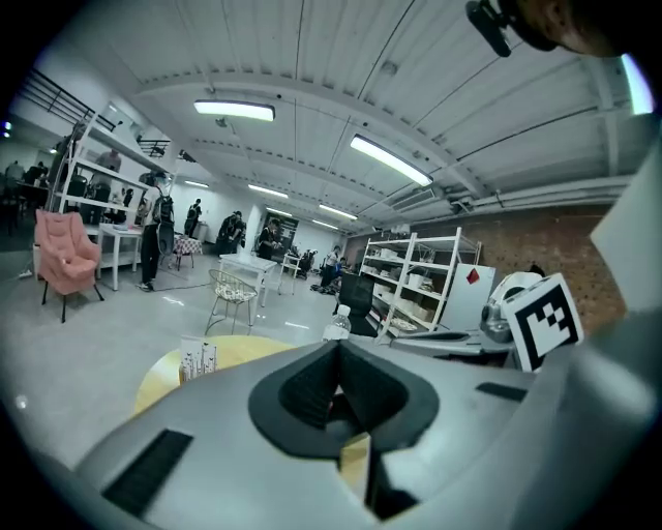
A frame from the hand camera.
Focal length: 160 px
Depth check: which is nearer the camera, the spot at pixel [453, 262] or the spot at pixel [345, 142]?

the spot at pixel [453, 262]

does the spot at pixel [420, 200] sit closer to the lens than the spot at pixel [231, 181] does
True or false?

true

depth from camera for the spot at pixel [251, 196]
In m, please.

around 4.70m

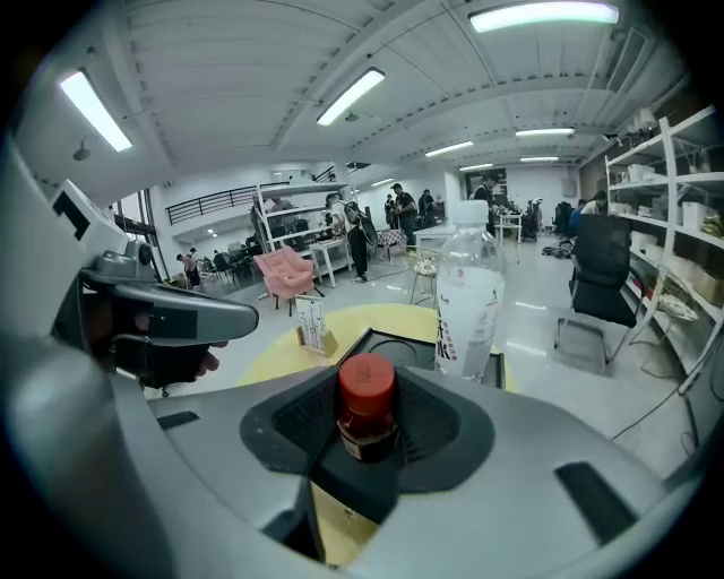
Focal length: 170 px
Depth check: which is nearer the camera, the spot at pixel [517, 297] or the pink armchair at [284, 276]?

the spot at pixel [517, 297]

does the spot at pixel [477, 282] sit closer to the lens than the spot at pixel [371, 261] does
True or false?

true

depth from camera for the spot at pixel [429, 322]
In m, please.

around 0.45m

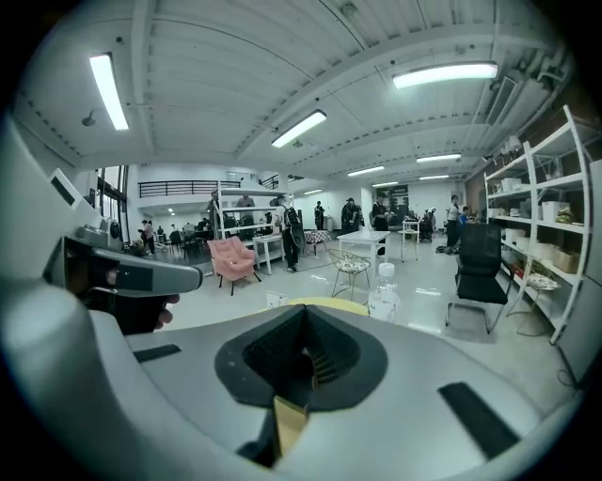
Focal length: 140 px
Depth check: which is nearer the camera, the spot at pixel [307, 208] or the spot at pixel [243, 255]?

the spot at pixel [243, 255]

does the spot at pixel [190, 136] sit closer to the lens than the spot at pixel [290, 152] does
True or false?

true

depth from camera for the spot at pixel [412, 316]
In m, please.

around 1.26m

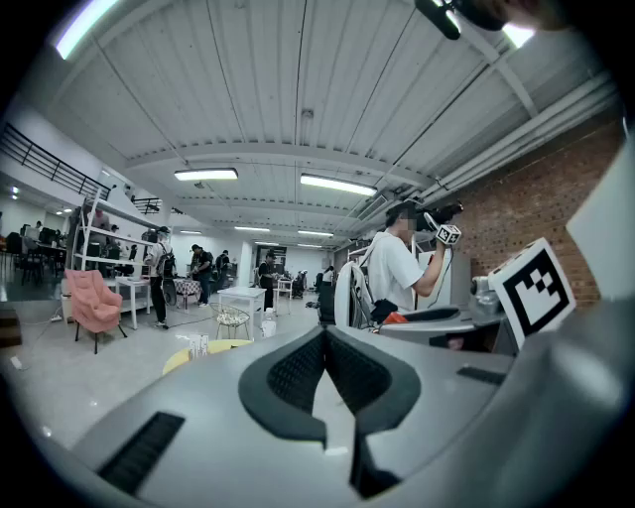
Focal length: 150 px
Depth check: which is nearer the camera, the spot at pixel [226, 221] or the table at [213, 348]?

the table at [213, 348]

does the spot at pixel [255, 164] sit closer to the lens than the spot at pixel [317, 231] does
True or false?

true

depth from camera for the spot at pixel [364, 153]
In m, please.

around 1.94m

